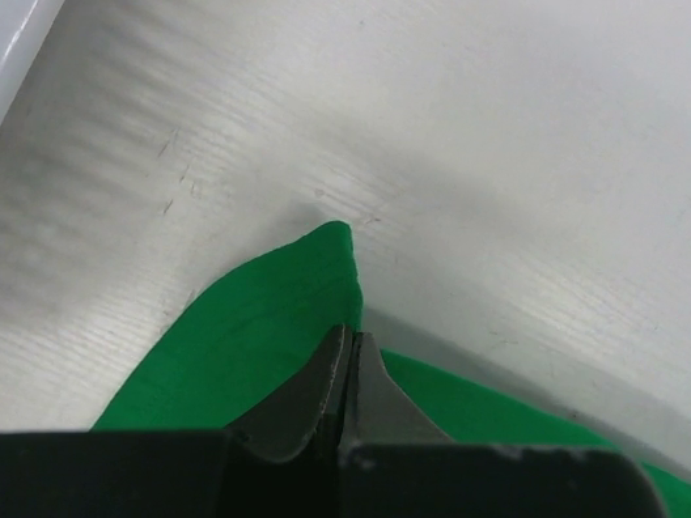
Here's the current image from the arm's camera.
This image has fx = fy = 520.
- What is the distance between the camera and the surface at (41, 170), in millimeters?
- 201 millimetres
- What is the distance between the camera and the surface at (182, 35), in millimeters?
- 200 millimetres
- What is the distance between the camera and the surface at (594, 427), in millimeters?
- 251 millimetres
- What is the distance between the camera and the surface at (437, 164), in millimeters?
- 220 millimetres
